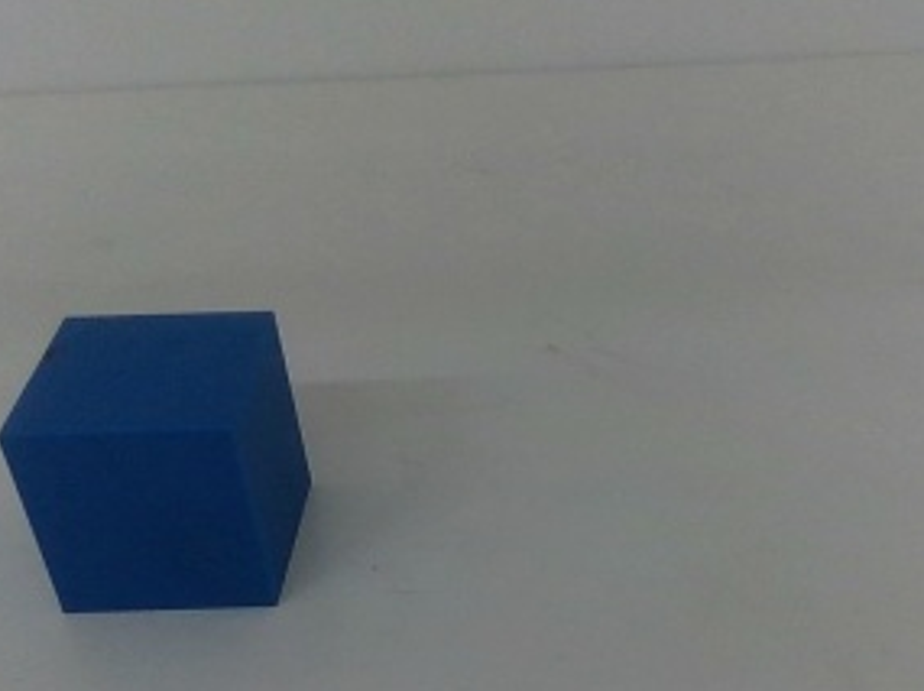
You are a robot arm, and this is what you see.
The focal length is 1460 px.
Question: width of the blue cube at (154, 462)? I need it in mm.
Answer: 74

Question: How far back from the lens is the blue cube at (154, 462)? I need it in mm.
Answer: 321

